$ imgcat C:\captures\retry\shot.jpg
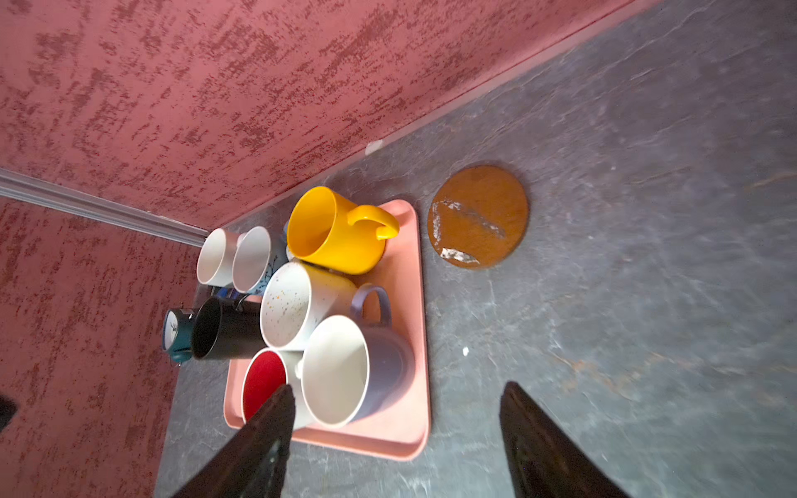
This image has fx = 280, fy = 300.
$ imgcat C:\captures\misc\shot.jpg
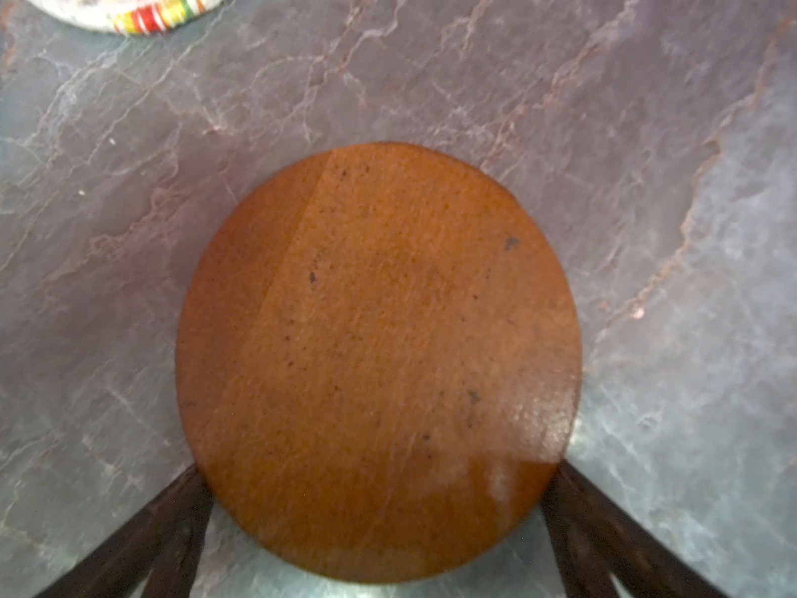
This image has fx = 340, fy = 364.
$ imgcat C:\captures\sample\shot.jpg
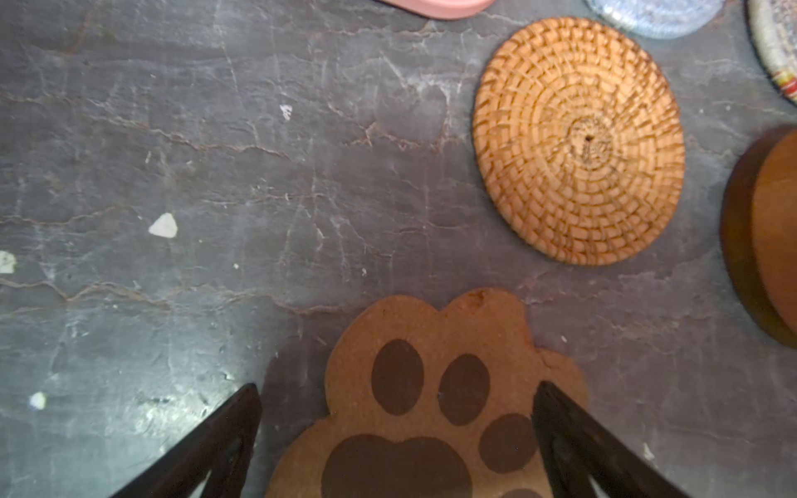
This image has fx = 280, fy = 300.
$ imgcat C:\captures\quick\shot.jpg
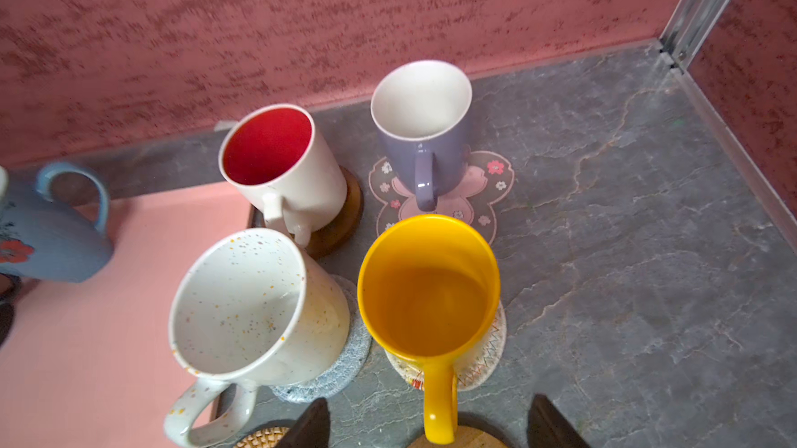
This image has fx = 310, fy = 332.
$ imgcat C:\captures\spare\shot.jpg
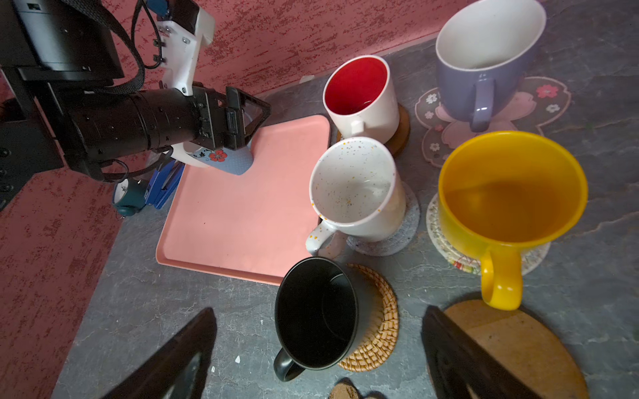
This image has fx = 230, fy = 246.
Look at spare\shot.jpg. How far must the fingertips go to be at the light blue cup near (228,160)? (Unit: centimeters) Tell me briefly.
35.6 centimetres from the fingertips.
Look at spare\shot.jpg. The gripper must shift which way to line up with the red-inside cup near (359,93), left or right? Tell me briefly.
From what I can see, right.
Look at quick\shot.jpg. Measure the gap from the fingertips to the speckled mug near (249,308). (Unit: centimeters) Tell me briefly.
roughly 21.1 centimetres
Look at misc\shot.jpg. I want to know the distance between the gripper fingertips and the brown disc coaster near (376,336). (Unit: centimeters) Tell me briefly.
Around 4.0 centimetres to the brown disc coaster near (376,336).
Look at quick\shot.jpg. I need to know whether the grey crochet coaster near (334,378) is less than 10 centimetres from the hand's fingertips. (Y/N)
N.
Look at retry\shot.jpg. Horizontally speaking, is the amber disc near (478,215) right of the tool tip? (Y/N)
Y.
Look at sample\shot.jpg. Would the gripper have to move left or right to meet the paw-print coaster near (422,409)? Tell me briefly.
Right, judging by the image.
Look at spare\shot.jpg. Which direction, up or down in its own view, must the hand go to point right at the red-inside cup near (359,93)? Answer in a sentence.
Nudge it up.
